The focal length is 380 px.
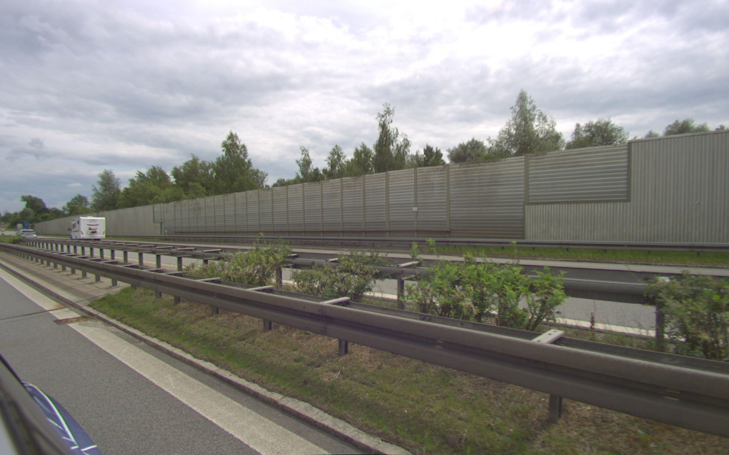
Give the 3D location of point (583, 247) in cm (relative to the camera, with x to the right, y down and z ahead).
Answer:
(871, 79, 1470)

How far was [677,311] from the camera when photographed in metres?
2.98

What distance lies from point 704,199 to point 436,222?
35.4ft

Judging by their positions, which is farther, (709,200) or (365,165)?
(365,165)

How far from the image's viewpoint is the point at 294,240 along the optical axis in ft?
87.7

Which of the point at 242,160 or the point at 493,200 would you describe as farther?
the point at 242,160

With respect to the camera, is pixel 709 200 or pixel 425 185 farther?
pixel 425 185

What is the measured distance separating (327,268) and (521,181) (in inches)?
569

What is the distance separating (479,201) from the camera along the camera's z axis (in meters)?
19.1

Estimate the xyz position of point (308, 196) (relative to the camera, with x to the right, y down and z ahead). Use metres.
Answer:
(-3.66, -2.08, 27.70)

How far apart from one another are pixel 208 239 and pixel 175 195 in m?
22.8

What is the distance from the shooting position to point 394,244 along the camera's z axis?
68.1ft

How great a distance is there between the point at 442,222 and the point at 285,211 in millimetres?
13869

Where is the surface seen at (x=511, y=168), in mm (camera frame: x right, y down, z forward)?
(7288, -2695, 18071)

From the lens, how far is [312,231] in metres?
27.5

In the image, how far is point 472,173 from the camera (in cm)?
1928

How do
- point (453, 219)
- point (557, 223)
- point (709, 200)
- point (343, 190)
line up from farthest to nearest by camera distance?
1. point (343, 190)
2. point (453, 219)
3. point (557, 223)
4. point (709, 200)

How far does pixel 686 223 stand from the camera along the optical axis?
1406cm

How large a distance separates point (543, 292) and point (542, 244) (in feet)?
45.2

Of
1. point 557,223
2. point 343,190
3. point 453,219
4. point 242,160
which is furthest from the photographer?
point 242,160

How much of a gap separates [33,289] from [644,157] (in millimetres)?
20744

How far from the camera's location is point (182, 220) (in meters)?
42.7

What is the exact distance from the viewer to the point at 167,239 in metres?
42.3
